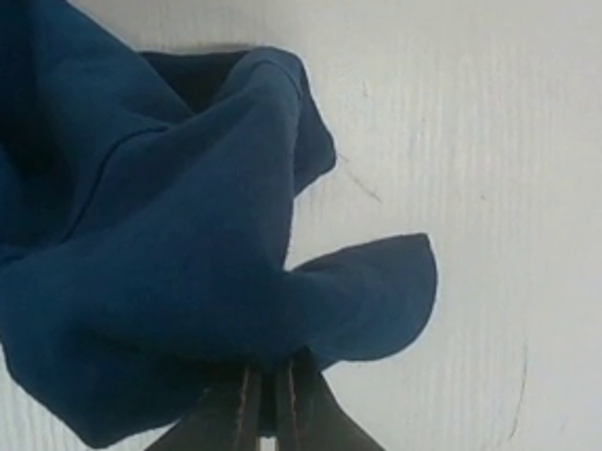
estimated depth of point (105, 40): 305 millimeters
point (378, 68) depth from viewpoint: 362 millimeters
farther from lens, point (70, 38) or point (353, 238): Point (353, 238)
point (55, 141) depth value: 293 millimeters
distance between point (353, 238) and point (55, 141): 142 millimeters
point (290, 305) depth: 141 millimeters
depth at point (359, 321): 164 millimeters
true distance point (290, 305) to point (378, 68): 238 millimeters
